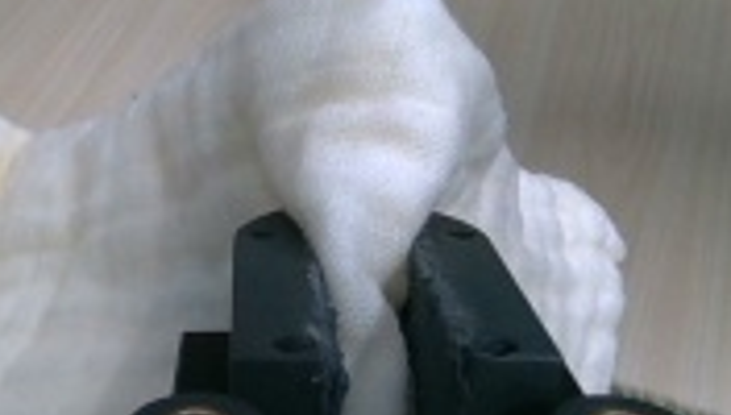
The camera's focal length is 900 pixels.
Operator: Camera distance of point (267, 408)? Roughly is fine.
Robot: 78 mm.
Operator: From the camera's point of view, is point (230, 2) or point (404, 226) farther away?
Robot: Point (230, 2).
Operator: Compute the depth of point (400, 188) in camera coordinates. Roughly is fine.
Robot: 111 mm.
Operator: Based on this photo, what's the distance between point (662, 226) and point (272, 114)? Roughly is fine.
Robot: 291 mm.
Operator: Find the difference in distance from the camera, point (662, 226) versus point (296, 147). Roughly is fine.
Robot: 264 mm.
